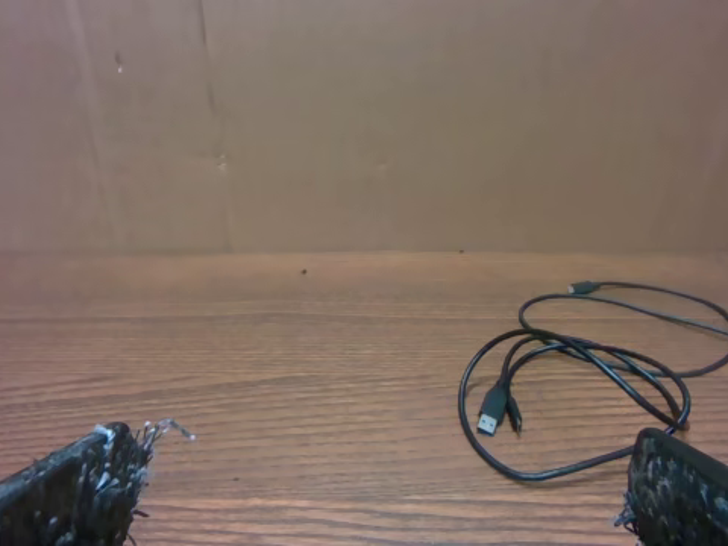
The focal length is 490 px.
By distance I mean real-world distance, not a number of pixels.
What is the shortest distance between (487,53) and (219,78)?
301 millimetres

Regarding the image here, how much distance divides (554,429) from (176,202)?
50.6 centimetres

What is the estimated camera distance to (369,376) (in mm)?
410

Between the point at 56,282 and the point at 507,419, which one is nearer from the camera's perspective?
the point at 507,419

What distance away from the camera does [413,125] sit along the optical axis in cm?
57.3

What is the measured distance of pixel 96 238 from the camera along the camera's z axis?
0.651 meters

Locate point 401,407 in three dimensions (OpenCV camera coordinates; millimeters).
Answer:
(29, 103, 376)

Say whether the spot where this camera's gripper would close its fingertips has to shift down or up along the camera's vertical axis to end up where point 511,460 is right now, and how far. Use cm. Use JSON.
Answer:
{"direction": "down", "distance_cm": 9.2}

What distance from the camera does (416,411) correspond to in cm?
37.1

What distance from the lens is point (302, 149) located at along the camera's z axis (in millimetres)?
591

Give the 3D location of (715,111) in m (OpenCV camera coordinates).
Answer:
(0.412, -0.190, 0.547)

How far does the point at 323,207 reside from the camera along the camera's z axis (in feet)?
2.037

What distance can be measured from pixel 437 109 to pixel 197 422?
413 millimetres

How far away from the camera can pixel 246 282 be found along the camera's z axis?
0.571 metres

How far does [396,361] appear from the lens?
1.406ft

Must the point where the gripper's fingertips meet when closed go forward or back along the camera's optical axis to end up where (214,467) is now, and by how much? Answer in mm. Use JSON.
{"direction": "forward", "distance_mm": 235}

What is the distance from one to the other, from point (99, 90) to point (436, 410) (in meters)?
0.513

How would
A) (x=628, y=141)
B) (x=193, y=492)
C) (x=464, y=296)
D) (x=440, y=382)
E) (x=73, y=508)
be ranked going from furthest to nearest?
(x=628, y=141)
(x=464, y=296)
(x=440, y=382)
(x=193, y=492)
(x=73, y=508)

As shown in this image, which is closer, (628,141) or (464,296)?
(464,296)

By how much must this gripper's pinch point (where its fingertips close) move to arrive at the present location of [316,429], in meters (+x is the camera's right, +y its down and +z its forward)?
(-0.039, 0.079, 0.263)

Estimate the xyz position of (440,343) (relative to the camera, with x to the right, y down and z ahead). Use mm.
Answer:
(71, 65, 451)

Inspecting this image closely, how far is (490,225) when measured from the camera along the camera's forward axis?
0.623 m

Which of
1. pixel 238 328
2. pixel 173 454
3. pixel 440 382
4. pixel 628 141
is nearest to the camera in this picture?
pixel 173 454

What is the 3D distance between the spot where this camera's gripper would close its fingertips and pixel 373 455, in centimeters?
25.5

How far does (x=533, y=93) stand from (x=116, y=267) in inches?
21.08

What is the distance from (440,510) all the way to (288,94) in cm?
45.9
